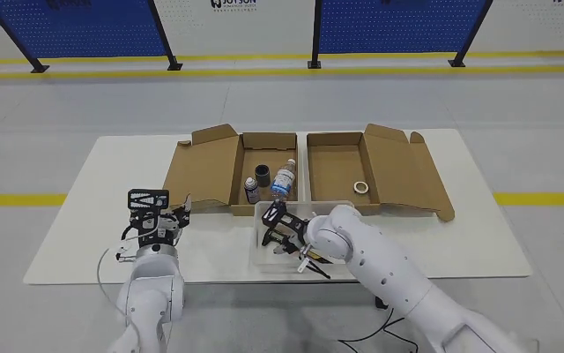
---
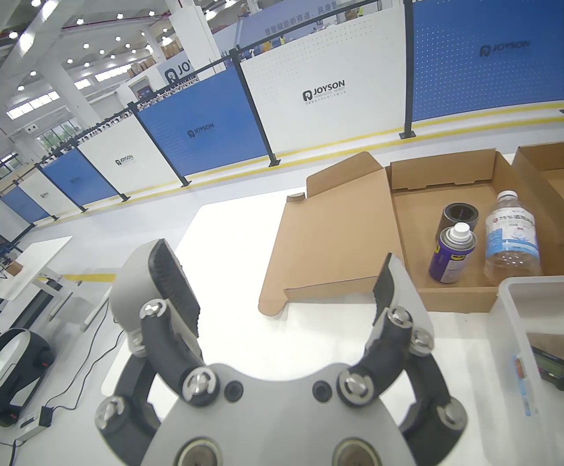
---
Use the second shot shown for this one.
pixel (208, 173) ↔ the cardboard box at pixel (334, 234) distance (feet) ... 10
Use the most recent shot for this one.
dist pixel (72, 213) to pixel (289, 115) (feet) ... 18
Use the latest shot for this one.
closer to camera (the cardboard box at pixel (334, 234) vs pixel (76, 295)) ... cardboard box at pixel (334, 234)
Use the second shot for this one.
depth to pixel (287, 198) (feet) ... 2
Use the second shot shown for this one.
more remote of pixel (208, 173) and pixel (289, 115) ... pixel (208, 173)
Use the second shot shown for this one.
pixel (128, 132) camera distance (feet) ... 9
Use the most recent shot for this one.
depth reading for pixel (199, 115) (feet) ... 8
